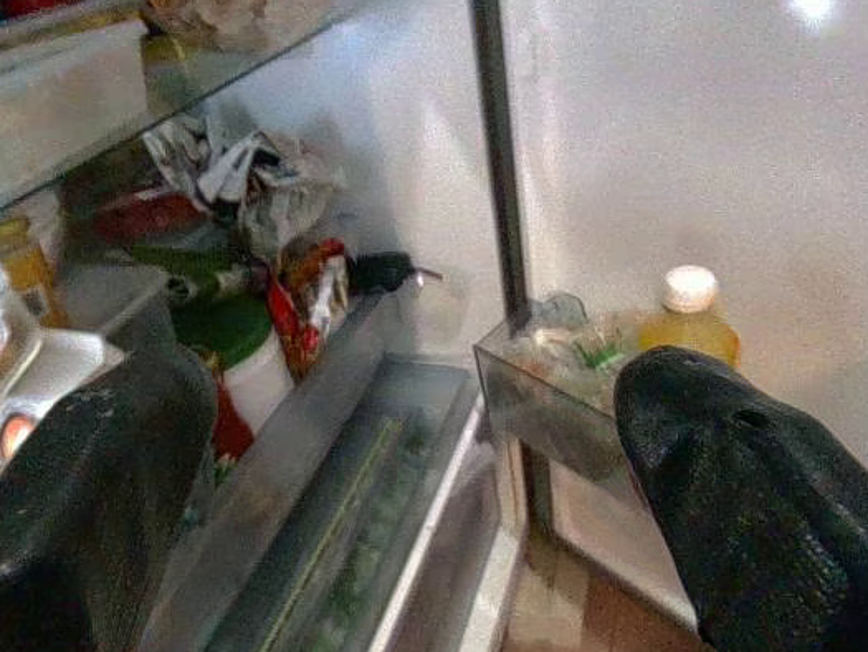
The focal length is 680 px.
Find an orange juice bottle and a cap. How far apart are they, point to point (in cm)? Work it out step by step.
Orange juice bottle: pixel (688, 325), depth ≈ 41.2 cm
Cap: pixel (691, 285), depth ≈ 40.6 cm
Gap in the image plane ≈ 2.4 cm
Depth gap = 41.2 - 40.6 = 0.6 cm
Straight-line distance = √(gap in the image plane² + depth gap²) = √(2.4² + 0.6²) = 2.5 cm
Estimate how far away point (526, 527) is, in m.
0.884
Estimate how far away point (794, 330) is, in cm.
50.0
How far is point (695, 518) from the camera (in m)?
0.082
